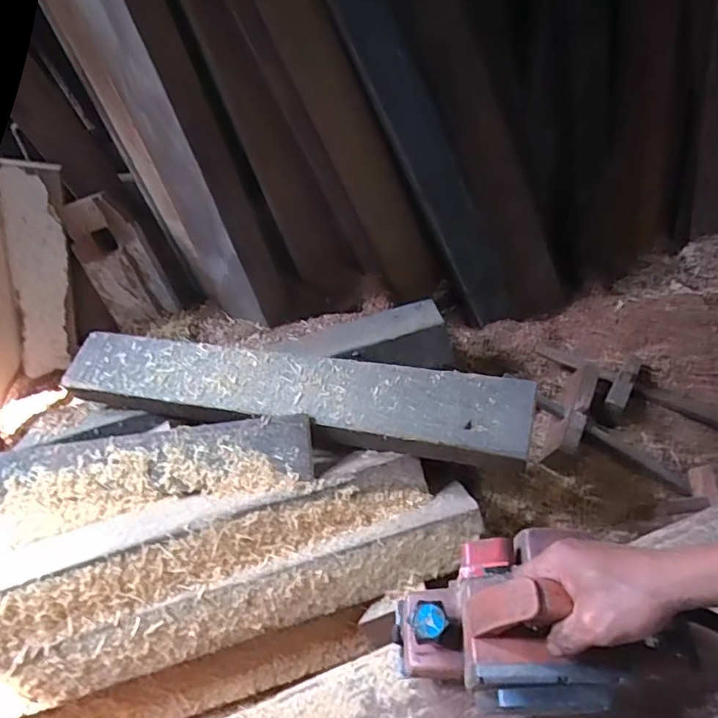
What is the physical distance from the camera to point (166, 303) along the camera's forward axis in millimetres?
1130

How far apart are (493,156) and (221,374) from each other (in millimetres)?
635

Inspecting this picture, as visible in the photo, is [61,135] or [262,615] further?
[61,135]

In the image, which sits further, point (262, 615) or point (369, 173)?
point (369, 173)

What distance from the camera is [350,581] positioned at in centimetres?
72.0

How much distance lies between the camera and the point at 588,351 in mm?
1073

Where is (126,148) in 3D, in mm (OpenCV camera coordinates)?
(-422, -382, 1009)

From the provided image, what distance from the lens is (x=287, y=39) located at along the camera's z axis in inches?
34.50

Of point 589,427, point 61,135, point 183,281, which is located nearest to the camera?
point 589,427

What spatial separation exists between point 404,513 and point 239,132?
68.8 cm

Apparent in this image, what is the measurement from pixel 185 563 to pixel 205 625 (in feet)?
0.262

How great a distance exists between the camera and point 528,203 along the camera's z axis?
43.98 inches

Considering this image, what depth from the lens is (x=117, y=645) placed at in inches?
27.52

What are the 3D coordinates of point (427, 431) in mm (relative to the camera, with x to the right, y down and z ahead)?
(88, 94, 719)

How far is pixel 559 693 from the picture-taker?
0.486 metres

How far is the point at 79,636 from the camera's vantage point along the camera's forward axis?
2.305 feet

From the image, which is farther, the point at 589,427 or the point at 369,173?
the point at 369,173

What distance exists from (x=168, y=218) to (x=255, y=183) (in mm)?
189

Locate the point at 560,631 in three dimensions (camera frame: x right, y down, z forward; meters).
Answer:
(0.163, 0.220, 0.450)

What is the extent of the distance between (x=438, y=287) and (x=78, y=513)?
0.781m

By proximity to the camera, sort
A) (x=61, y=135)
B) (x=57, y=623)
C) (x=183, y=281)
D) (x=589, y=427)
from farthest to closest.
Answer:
(x=183, y=281) > (x=61, y=135) > (x=589, y=427) > (x=57, y=623)

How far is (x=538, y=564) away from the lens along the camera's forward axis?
477mm

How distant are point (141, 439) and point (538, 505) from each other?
2.017 feet
